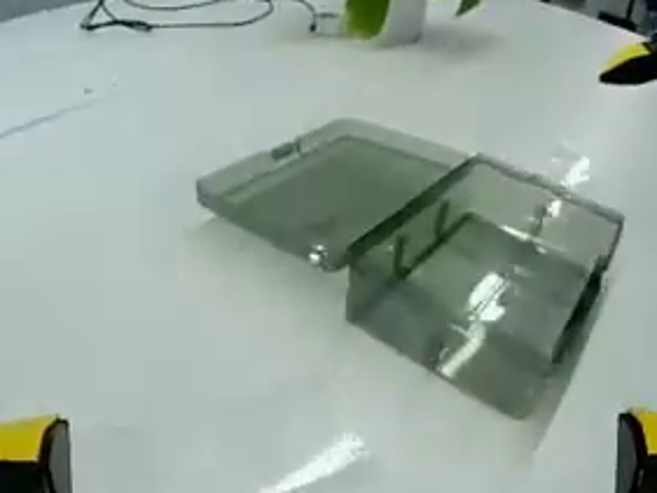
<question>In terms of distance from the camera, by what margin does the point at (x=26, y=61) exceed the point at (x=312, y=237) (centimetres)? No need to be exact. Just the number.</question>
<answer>30</answer>
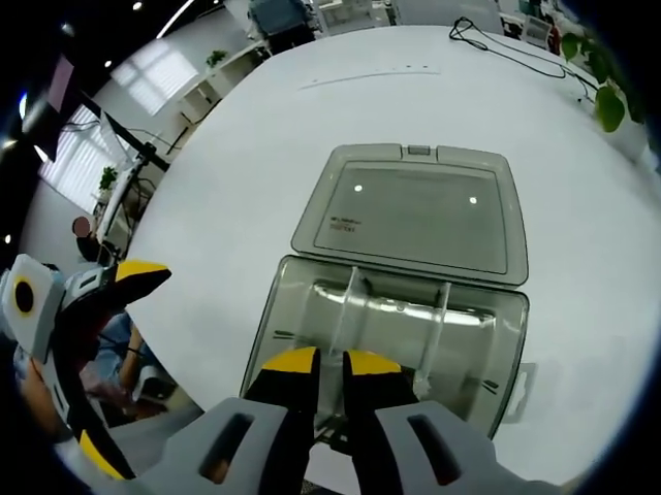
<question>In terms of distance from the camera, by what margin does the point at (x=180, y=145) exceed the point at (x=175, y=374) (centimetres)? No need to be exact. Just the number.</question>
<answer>287</answer>
